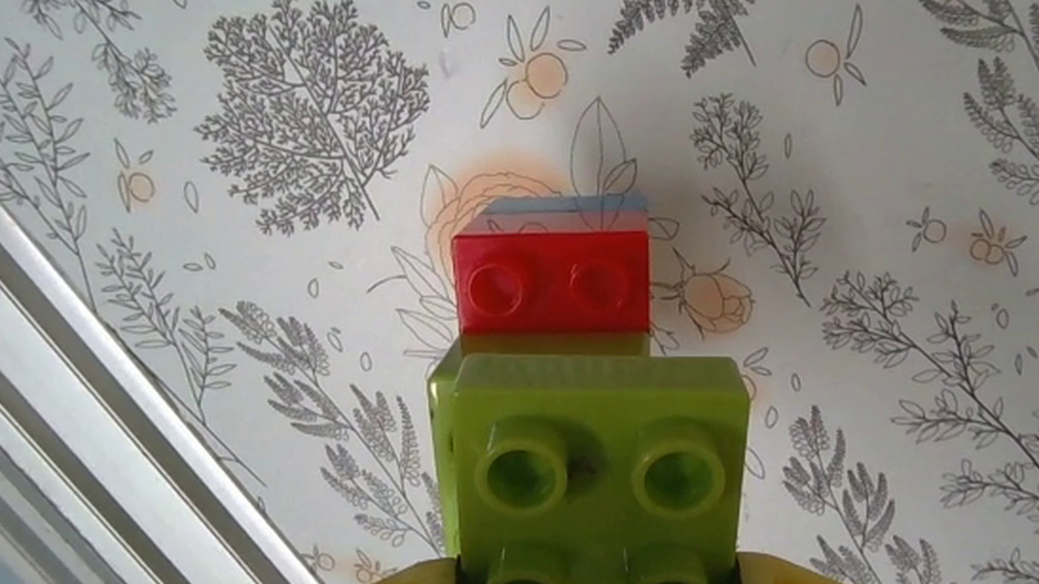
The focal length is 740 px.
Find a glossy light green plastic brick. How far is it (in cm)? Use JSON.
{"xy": [600, 467], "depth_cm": 8.0}
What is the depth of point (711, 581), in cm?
8.4
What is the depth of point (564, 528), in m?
0.08
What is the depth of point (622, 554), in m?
0.08
